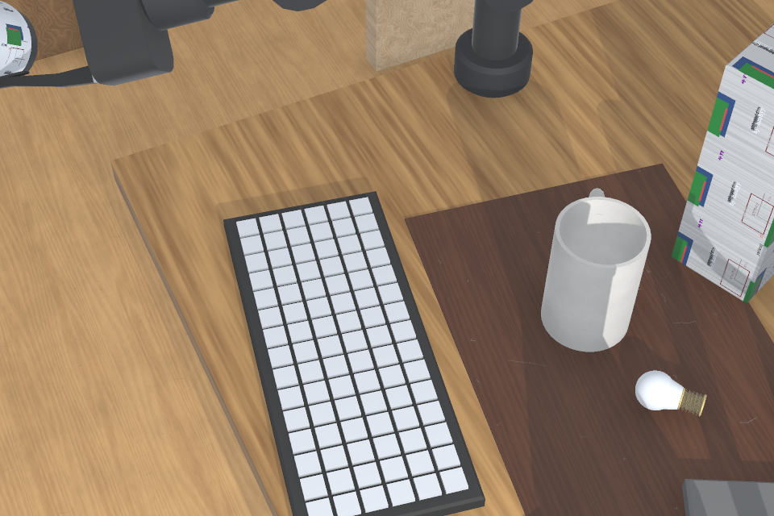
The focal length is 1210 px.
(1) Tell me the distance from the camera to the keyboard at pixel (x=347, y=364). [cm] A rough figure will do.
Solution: about 90cm
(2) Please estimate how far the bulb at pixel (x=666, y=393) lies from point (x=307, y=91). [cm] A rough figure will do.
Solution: about 139cm
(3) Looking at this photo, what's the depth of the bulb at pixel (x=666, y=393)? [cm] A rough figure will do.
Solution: about 87cm
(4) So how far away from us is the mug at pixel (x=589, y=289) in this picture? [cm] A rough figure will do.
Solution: about 87cm
